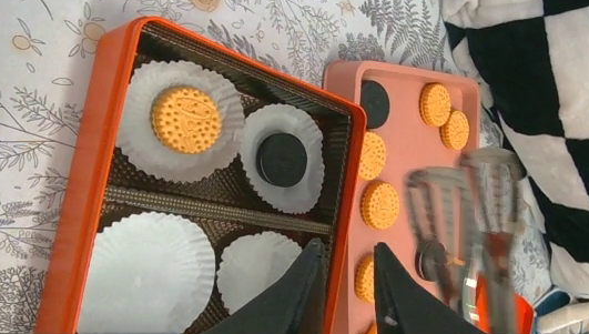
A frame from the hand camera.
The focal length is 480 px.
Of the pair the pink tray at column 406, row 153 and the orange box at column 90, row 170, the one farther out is the pink tray.
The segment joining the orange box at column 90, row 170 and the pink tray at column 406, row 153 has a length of 325 mm.
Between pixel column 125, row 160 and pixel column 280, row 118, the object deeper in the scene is pixel column 280, row 118.
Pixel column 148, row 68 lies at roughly 329 mm from the camera.
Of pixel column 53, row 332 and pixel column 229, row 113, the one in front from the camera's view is pixel column 53, row 332.
